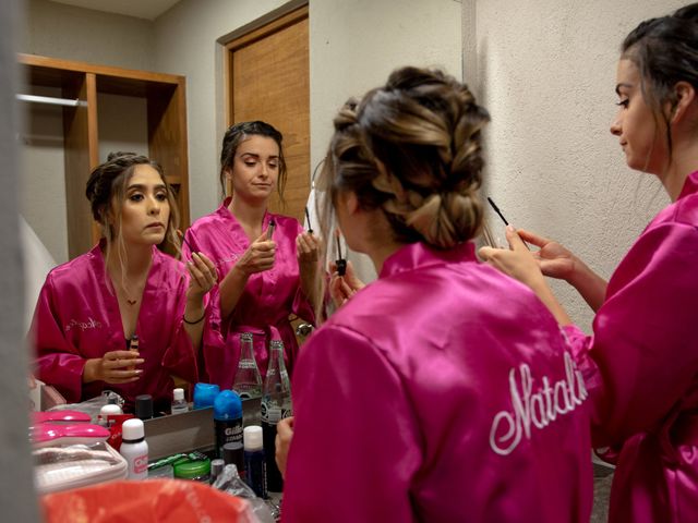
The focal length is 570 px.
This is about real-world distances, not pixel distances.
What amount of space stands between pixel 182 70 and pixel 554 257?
0.93m

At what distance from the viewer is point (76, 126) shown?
1.16 m

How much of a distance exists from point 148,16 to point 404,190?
89cm

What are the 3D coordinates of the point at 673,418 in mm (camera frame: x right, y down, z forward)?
(473, 230, 837)

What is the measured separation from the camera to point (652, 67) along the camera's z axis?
87 centimetres

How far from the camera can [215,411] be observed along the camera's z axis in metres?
1.25

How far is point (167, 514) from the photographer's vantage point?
395mm

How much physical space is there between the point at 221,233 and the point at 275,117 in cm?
33

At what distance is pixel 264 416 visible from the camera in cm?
121

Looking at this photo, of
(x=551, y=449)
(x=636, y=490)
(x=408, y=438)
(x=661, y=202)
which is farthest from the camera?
(x=661, y=202)

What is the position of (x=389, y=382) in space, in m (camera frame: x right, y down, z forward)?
(0.04, 0.11, 0.51)

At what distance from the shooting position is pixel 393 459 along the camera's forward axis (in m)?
0.51

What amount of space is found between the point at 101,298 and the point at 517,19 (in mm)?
1190

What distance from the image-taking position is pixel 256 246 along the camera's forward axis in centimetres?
139

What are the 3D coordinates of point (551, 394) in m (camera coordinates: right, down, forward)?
(0.22, 0.14, 0.62)

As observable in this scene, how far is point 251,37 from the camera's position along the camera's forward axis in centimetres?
143

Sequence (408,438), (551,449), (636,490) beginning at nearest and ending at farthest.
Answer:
(408,438) < (551,449) < (636,490)

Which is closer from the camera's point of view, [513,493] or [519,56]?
[513,493]

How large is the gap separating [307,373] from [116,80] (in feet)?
3.10

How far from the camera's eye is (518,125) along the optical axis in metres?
1.46

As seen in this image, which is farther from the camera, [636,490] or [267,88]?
[267,88]

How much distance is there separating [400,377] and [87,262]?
94 cm
